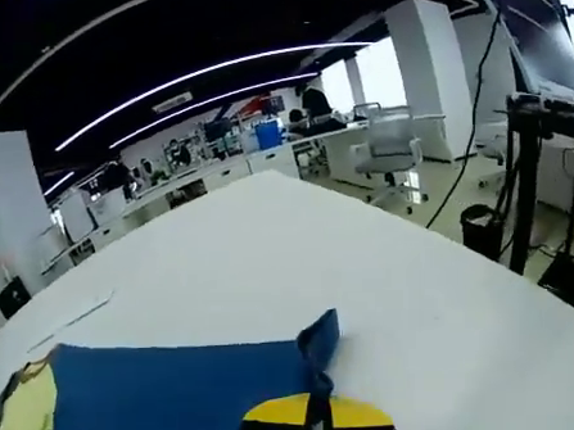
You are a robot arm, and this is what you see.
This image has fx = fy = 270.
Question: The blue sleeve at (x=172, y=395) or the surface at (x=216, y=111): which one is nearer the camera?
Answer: The blue sleeve at (x=172, y=395).

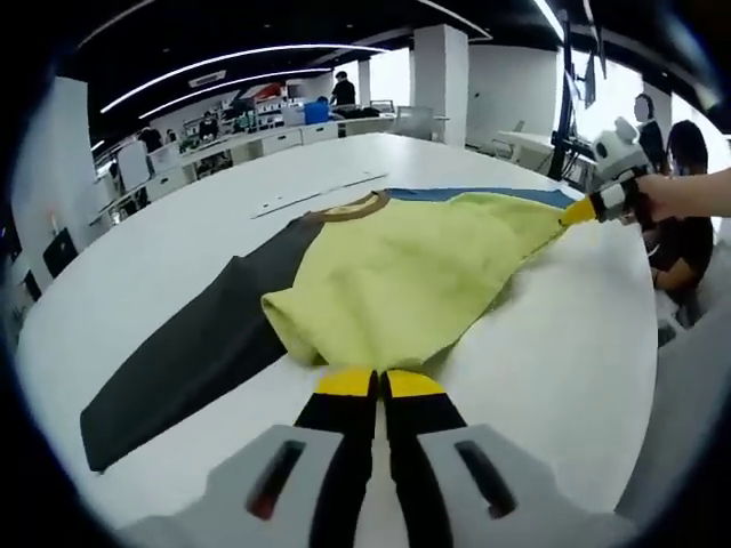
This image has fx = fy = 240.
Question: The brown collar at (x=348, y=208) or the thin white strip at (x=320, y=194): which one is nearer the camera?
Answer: The brown collar.

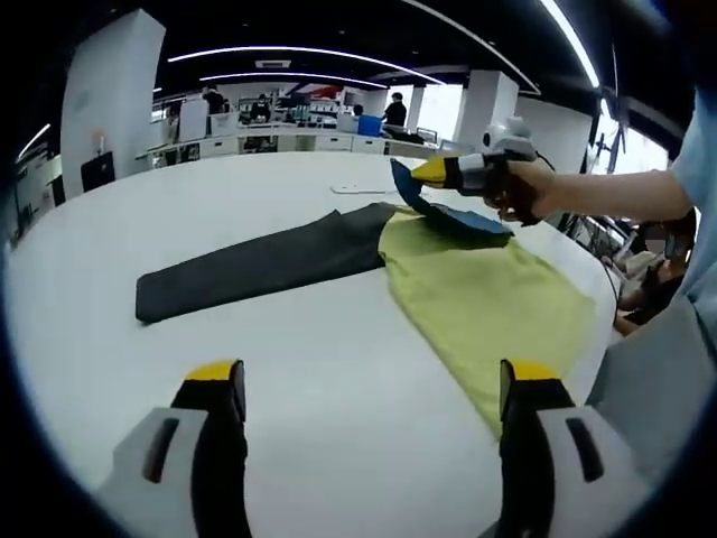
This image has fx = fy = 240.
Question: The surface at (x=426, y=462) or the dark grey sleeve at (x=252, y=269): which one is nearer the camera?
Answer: The surface at (x=426, y=462).

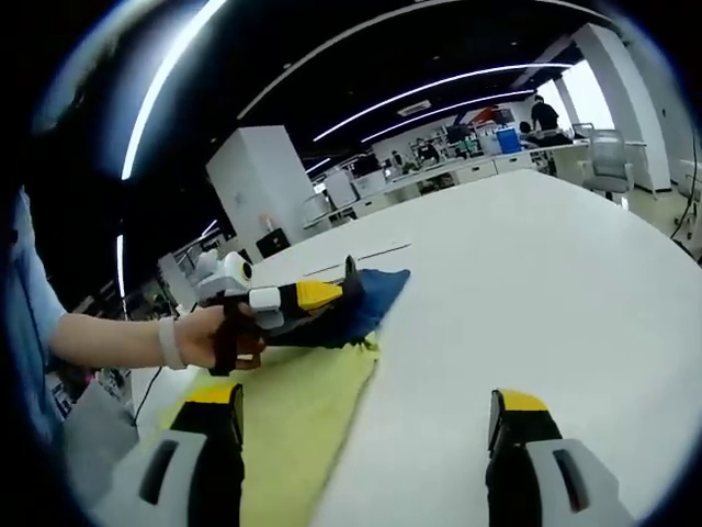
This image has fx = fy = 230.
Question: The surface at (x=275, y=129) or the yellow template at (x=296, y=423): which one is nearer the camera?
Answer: The yellow template at (x=296, y=423).

